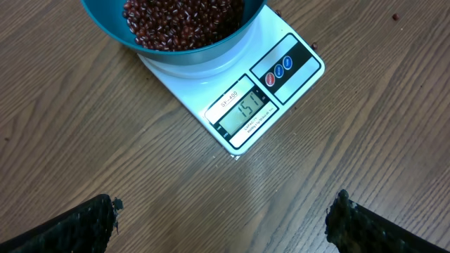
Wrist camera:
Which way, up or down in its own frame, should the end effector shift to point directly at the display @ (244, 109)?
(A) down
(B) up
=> (A) down
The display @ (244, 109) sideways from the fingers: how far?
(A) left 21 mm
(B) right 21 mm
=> (B) right 21 mm
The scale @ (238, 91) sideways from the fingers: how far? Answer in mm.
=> Right 14 mm
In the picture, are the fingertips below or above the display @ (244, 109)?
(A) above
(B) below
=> (B) below
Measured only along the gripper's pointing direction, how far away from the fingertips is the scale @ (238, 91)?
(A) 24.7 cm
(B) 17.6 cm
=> (B) 17.6 cm
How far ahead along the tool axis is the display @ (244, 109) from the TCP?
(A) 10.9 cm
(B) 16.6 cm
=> (B) 16.6 cm
